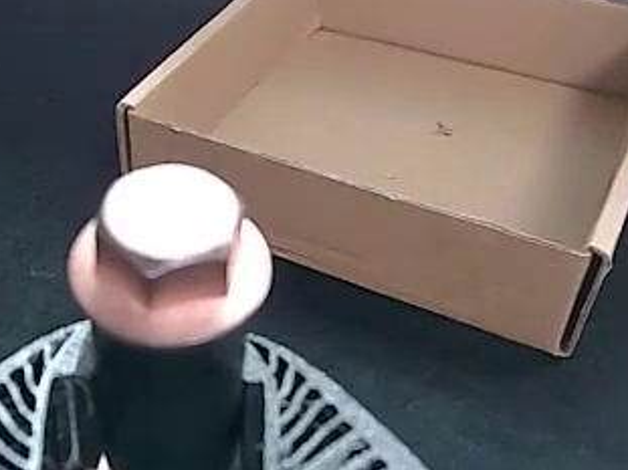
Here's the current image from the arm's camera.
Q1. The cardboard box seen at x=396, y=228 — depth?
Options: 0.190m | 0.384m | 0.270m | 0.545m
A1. 0.270m

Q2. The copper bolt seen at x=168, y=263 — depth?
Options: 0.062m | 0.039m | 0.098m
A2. 0.098m

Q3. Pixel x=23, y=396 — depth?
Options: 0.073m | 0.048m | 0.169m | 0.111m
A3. 0.111m

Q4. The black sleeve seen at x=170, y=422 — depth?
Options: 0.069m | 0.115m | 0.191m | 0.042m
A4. 0.115m

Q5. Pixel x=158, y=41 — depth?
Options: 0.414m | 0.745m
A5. 0.414m

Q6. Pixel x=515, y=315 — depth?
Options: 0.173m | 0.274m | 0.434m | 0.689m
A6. 0.274m

